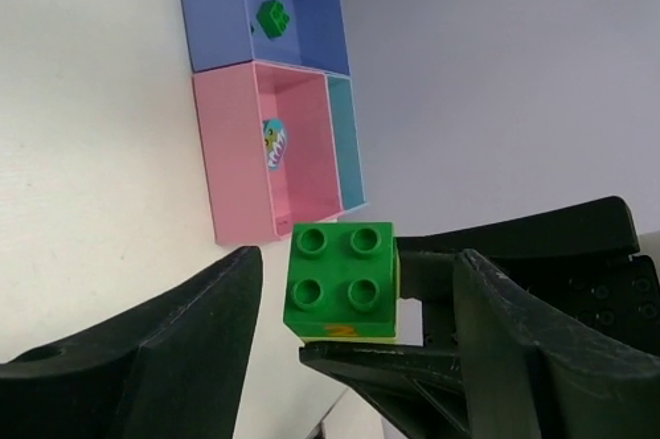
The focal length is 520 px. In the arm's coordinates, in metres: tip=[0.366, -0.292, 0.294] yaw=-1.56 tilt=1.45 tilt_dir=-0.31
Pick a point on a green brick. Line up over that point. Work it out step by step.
Green brick: pixel (344, 263)
Where the gripper would land: left of the picture
Error right in the picture ≈ 0.005 m
Error up in the picture ≈ 0.000 m
Picture right, in the arm's axes = (cos(yaw), sin(yaw)) = (cos(-1.56), sin(-1.56)) = (0.011, -1.000)
Picture up, in the arm's axes = (-sin(yaw), cos(yaw)) = (1.000, 0.011)
Move = error right * picture right + error up * picture up = 0.005 * (0.011, -1.000) + 0.000 * (1.000, 0.011) = (0.000, -0.005) m
Target = tip + move = (0.366, -0.292) + (0.000, -0.005) = (0.366, -0.297) m
Length of the move = sqrt(0.000^2 + (-0.005)^2) = 0.005 m
Lined up before the move (within 0.02 m)? 0.005 < 0.02, so yes
